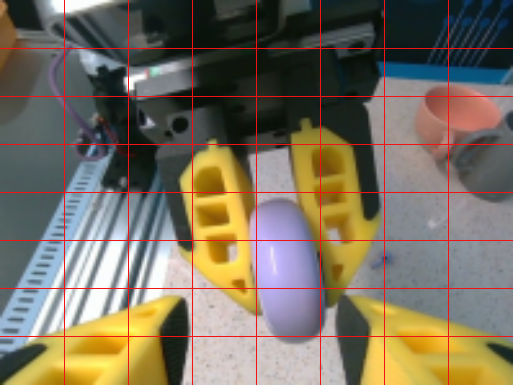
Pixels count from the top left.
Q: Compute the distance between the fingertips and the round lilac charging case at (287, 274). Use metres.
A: 0.016
